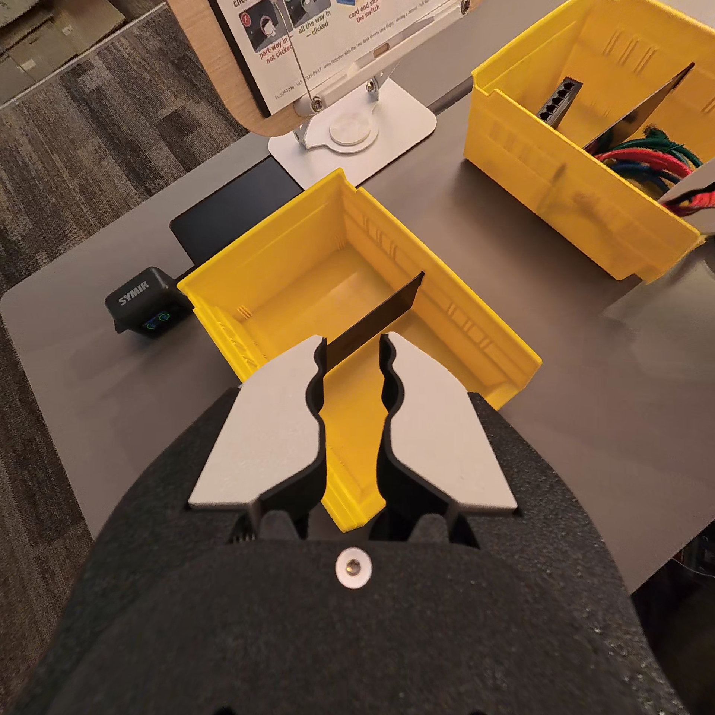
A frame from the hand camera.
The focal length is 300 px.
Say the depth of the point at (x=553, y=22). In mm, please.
348

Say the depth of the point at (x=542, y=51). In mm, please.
371

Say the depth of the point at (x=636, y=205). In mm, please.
285

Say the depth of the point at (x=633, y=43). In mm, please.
358

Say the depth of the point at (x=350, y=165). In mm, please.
442

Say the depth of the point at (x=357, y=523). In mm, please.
247

